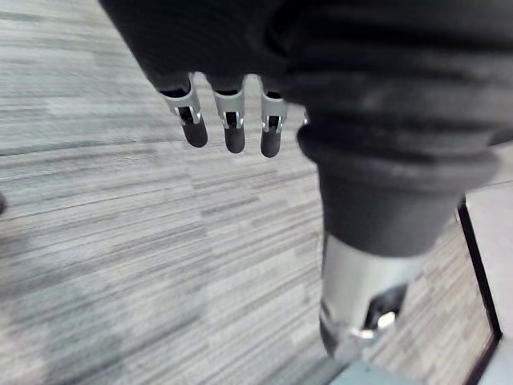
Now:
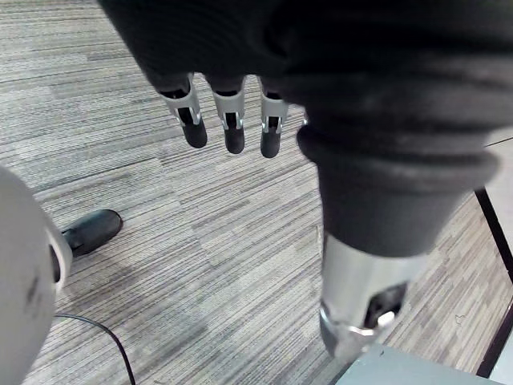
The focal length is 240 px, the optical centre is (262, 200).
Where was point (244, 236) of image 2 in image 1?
[248, 231]
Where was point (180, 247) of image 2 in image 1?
[187, 230]
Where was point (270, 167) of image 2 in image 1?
[282, 169]
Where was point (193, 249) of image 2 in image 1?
[198, 234]
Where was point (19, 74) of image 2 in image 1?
[58, 33]
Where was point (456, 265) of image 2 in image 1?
[440, 295]
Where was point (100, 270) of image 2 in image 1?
[105, 239]
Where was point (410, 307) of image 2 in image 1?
[395, 329]
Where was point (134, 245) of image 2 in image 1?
[142, 219]
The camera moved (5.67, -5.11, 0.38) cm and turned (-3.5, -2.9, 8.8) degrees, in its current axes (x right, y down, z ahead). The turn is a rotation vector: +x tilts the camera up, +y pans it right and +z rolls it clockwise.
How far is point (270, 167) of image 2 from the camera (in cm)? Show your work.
Match in image 1: (282, 169)
Lens distortion: small
Without the rotation = (282, 169) rotated by (3.5, 2.9, -8.8) degrees = (288, 150)
Shift in x = 288 - 270 = 18 px
Pixels from centre = 288 - 262 = 26 px
Depth = (focal length * move right - pixels from centre * move ahead) / shift = (240 * 5.67 - 26 * 0.38) / 18 = (1360.8 - 9.88) / 18 = 1350.92 / 18 = 75.1 cm
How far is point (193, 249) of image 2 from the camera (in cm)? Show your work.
Match in image 1: (198, 234)
Lens distortion: small
Without the rotation = (198, 234) rotated by (3.5, 2.9, -8.8) degrees = (216, 227)
Shift in x = 216 - 193 = 23 px
Pixels from centre = 216 - 262 = -46 px
Depth = (focal length * move right - pixels from centre * move ahead) / shift = (240 * 5.67 - (-46) * 0.38) / 23 = (1360.8 - (-17.48)) / 23 = 1378.28 / 23 = 59.9 cm
